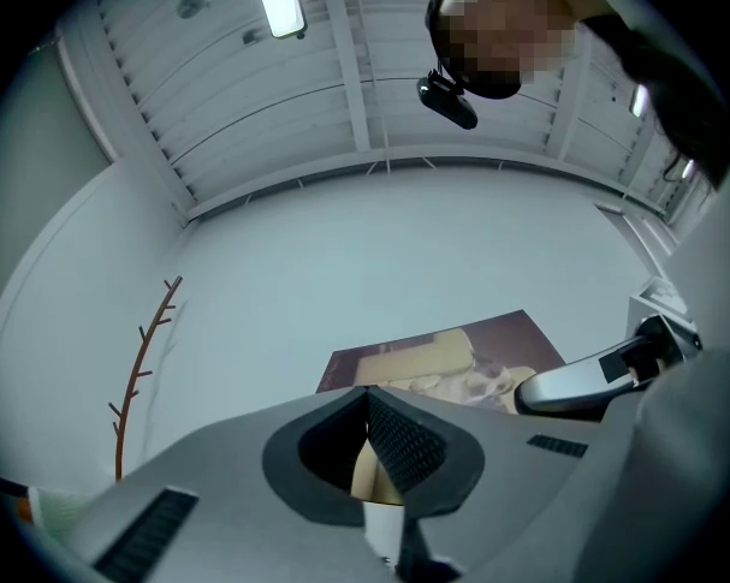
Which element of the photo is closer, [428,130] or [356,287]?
[356,287]

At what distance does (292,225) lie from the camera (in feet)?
3.887

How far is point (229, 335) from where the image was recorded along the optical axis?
75.6 centimetres

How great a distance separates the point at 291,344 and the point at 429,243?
2.636ft

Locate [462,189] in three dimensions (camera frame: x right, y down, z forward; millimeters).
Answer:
(737, -782, 1182)

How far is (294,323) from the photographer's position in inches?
29.26

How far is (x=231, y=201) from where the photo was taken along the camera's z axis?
63.92 inches

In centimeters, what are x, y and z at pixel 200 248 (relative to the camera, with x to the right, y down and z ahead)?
(-151.6, -40.6, 132.1)

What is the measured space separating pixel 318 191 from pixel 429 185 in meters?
0.929

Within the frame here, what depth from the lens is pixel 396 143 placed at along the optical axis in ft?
4.597

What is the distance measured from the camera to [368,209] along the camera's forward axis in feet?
3.751

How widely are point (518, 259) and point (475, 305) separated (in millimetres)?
421

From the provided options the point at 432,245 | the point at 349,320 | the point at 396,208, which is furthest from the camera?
the point at 396,208

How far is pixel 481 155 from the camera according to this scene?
4.573 feet

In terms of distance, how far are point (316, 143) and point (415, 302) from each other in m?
1.661

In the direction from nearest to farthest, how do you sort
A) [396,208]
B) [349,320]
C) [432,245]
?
1. [349,320]
2. [432,245]
3. [396,208]

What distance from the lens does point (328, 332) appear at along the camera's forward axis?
69.7 centimetres

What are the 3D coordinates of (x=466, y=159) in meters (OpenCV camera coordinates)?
(1.027, -1.362, 1.481)

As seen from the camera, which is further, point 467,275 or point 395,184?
point 395,184

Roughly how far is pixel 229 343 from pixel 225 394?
24.2cm

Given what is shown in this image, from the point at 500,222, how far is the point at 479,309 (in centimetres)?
68.3

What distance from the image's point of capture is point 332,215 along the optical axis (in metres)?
1.168

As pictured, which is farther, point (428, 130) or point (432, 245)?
point (428, 130)
